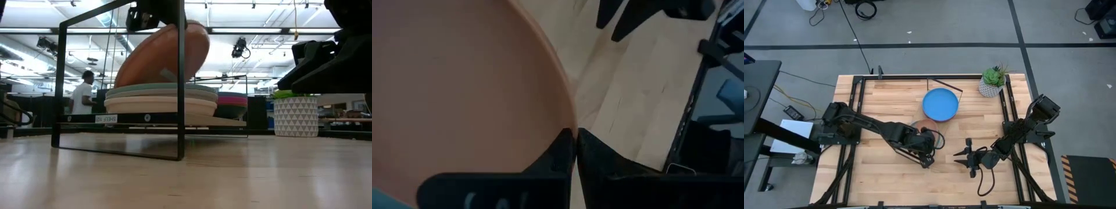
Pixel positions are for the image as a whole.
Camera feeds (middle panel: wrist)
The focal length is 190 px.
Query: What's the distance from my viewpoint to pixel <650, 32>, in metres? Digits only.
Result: 0.331
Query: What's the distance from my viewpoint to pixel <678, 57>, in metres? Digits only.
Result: 0.351
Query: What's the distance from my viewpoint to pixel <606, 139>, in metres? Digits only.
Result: 0.293
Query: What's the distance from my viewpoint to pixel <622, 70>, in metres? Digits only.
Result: 0.308
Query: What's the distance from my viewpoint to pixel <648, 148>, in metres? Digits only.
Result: 0.317
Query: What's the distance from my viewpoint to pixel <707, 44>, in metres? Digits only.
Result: 0.374
